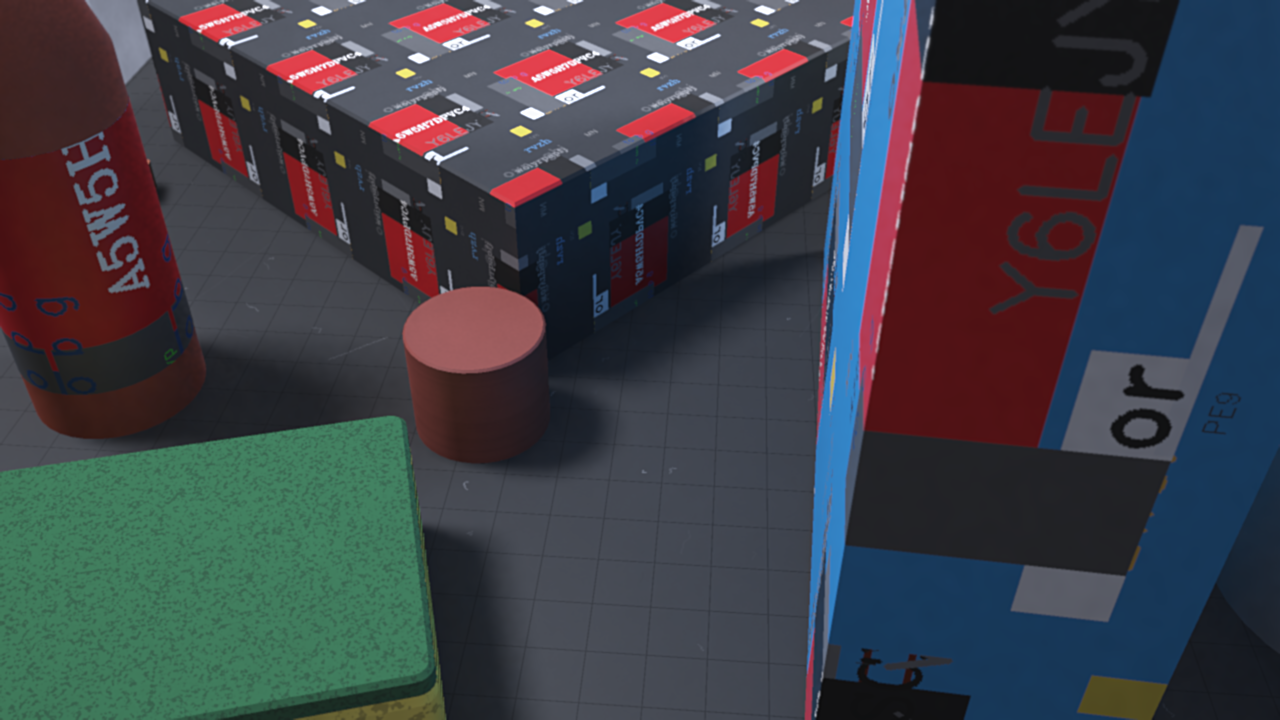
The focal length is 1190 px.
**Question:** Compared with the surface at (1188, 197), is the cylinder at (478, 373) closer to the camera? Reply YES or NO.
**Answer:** NO.

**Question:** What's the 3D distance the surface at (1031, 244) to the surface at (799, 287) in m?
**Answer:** A string stretched from the surface at (1031, 244) to the surface at (799, 287) would measure 0.217 metres.

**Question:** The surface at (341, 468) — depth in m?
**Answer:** The picture puts the surface at (341, 468) at a depth of 0.249 metres.

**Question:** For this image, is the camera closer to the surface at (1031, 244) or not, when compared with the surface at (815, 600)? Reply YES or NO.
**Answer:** YES.

